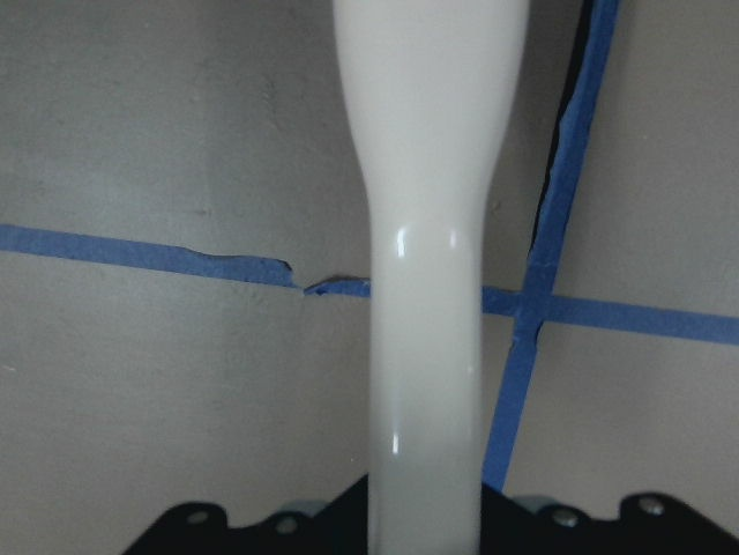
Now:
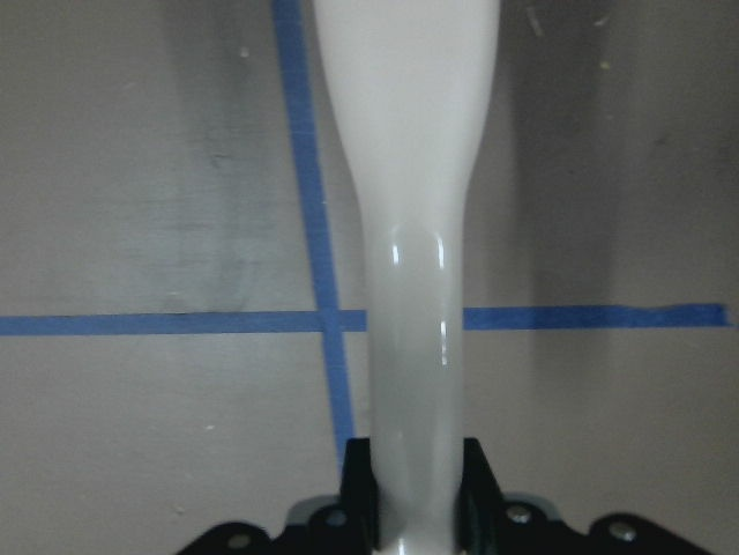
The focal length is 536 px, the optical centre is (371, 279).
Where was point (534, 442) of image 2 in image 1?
[81, 389]
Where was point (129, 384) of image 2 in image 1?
out of view
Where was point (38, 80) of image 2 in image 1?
out of view
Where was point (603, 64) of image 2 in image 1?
out of view
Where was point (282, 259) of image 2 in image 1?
out of view
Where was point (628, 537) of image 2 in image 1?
on the gripper
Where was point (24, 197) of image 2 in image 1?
out of view
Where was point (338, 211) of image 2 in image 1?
out of view
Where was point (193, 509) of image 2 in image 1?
out of view
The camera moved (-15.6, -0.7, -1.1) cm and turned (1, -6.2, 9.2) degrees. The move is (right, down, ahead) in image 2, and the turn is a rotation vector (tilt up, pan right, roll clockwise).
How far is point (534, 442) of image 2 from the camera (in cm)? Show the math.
In image 1: (81, 389)
Lens distortion: small
With the camera's turn undone = (81, 389) rotated by (-1, 6.2, -9.2) degrees = (171, 432)
Shift in x = 171 - 534 = -363 px
Pixels from centre = 171 - 371 = -200 px
Depth = (focal length * move right - pixels from centre * move ahead) / shift = (536 * (-15.6) - (-200) * (-1.1)) / (-363) = (-8361.6 - 220) / (-363) = -8581.6 / (-363) = 23.6 cm
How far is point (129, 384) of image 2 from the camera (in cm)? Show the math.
In image 1: out of view, so can't triangulate
Depth by eye ~ 25.6 cm
